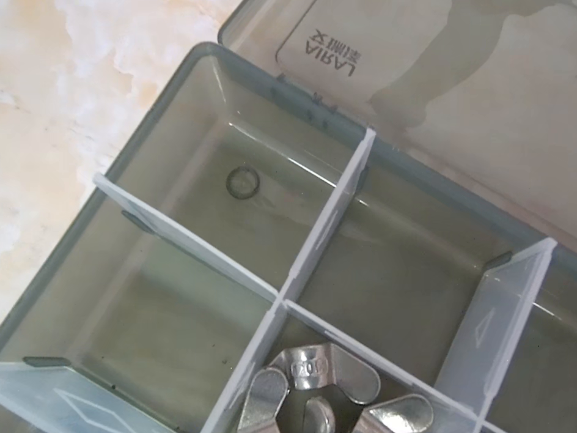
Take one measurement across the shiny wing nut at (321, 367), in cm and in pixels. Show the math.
Physical span ≈ 4.7 cm
Edge pixels: (276, 357), (380, 382)
Span in pixels = √((380 - 276)² + (382 - 357)²) = 107 px
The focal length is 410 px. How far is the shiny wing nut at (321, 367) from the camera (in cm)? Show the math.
Depth = focal length · physical span / span in pixels = 410 · 4.7 / 107 = 18.0 cm
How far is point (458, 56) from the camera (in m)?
0.21
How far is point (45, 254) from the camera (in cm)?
18.2
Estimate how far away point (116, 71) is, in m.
0.20
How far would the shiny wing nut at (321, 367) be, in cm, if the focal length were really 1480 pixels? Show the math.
Depth = focal length · physical span / span in pixels = 1480 · 4.7 / 107 = 65.0 cm
